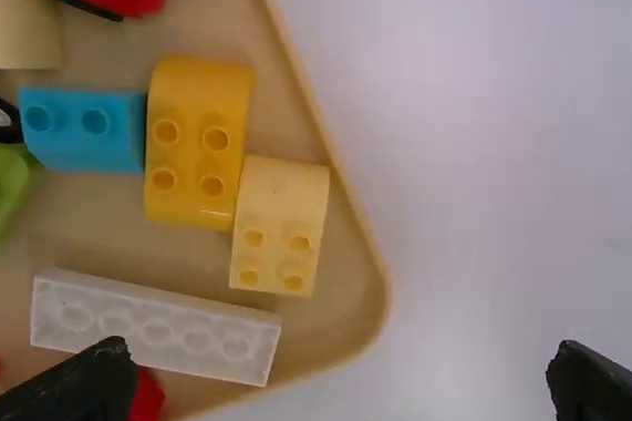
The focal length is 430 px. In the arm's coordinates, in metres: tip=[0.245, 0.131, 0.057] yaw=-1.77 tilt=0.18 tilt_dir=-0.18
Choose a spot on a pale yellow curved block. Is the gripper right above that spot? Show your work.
Pale yellow curved block: pixel (281, 229)
Where the gripper would land: (340, 233)
Error right in the picture: about -0.020 m
Error up in the picture: about 0.009 m
Picture right, in the arm's axes = (cos(yaw), sin(yaw)) = (cos(-1.77), sin(-1.77)) = (-0.198, -0.980)
Picture up, in the arm's axes = (-sin(yaw), cos(yaw)) = (0.980, -0.198)
Move = error right * picture right + error up * picture up = -0.020 * (-0.198, -0.980) + 0.009 * (0.980, -0.198) = (0.013, 0.018) m
New position = tip + move = (0.245, 0.131) + (0.013, 0.018) = (0.258, 0.149) m
Distance to move = sqrt(0.013^2 + 0.018^2) = 0.022 m
Lined up (within 0.02 m)? 0.022 >= 0.02, so no
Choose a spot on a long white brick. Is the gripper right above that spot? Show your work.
Long white brick: pixel (157, 325)
Where the gripper would land: (340, 233)
Error right in the picture: about -0.074 m
Error up in the picture: about -0.034 m
Picture right, in the arm's axes = (cos(yaw), sin(yaw)) = (cos(-1.77), sin(-1.77)) = (-0.198, -0.980)
Picture up, in the arm's axes = (-sin(yaw), cos(yaw)) = (0.980, -0.198)
Move = error right * picture right + error up * picture up = -0.074 * (-0.198, -0.980) + (-0.034) * (0.980, -0.198) = (-0.019, 0.079) m
New position = tip + move = (0.245, 0.131) + (-0.019, 0.079) = (0.226, 0.210) m
Distance to move = sqrt((-0.019)^2 + 0.079^2) = 0.081 m
Lined up (within 0.02 m)? 0.081 >= 0.02, so no
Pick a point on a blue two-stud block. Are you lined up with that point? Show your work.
Blue two-stud block: pixel (81, 129)
Where the gripper would land: (340, 233)
Error right in the picture: about -0.079 m
Error up in the picture: about 0.046 m
Picture right, in the arm's axes = (cos(yaw), sin(yaw)) = (cos(-1.77), sin(-1.77)) = (-0.198, -0.980)
Picture up, in the arm's axes = (-sin(yaw), cos(yaw)) = (0.980, -0.198)
Move = error right * picture right + error up * picture up = -0.079 * (-0.198, -0.980) + 0.046 * (0.980, -0.198) = (0.061, 0.068) m
New position = tip + move = (0.245, 0.131) + (0.061, 0.068) = (0.306, 0.199) m
Distance to move = sqrt(0.061^2 + 0.068^2) = 0.091 m
Lined up (within 0.02 m)? 0.091 >= 0.02, so no
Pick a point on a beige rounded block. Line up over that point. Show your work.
Beige rounded block: pixel (18, 14)
Where the gripper would land: (340, 233)
Error right in the picture: about -0.100 m
Error up in the picture: about 0.081 m
Picture right, in the arm's axes = (cos(yaw), sin(yaw)) = (cos(-1.77), sin(-1.77)) = (-0.198, -0.980)
Picture up, in the arm's axes = (-sin(yaw), cos(yaw)) = (0.980, -0.198)
Move = error right * picture right + error up * picture up = -0.100 * (-0.198, -0.980) + 0.081 * (0.980, -0.198) = (0.099, 0.082) m
New position = tip + move = (0.245, 0.131) + (0.099, 0.082) = (0.344, 0.213) m
Distance to move = sqrt(0.099^2 + 0.082^2) = 0.129 m
Lined up already (within 0.02 m)? 0.129 >= 0.02, so no
